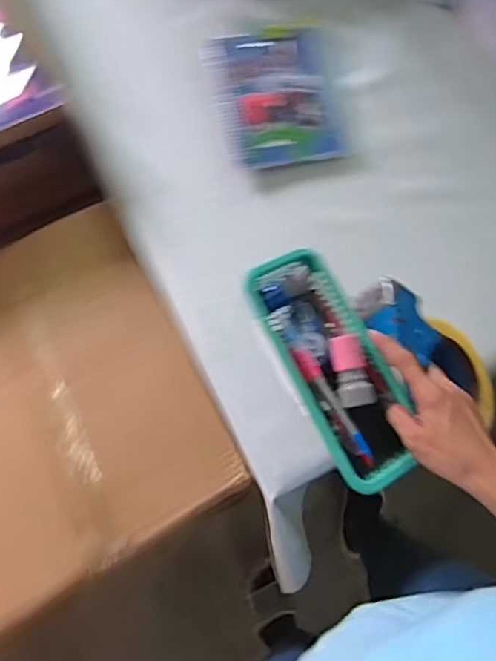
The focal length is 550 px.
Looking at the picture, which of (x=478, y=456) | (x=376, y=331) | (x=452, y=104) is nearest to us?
(x=478, y=456)

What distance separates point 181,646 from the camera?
1587 mm

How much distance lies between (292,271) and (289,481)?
0.250m

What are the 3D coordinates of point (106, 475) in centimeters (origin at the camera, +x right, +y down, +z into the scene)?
(-18.2, 18.1, 79.7)

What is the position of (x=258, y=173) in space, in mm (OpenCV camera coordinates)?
(15, -222, 748)

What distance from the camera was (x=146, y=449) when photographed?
84.0 centimetres

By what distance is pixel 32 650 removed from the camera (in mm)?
1696

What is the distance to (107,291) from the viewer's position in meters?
0.849

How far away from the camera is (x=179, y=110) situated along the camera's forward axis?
2.368 ft

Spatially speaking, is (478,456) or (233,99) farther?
(233,99)

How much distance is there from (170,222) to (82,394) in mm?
270

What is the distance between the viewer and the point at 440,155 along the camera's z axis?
2.348 feet

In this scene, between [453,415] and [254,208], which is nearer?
[453,415]

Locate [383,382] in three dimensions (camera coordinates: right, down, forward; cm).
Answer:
(13.3, 4.6, 54.3)

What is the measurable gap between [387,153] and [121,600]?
1.413 m

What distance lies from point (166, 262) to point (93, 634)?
1323 millimetres

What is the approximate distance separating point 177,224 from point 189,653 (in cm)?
126.0

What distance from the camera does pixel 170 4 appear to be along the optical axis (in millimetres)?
761

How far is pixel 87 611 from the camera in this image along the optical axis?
1687 mm

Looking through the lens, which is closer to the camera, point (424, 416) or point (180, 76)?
point (424, 416)

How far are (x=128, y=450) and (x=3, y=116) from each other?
54.9 cm

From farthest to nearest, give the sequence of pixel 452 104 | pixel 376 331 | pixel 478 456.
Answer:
pixel 452 104
pixel 376 331
pixel 478 456

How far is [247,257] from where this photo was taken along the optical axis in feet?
2.472
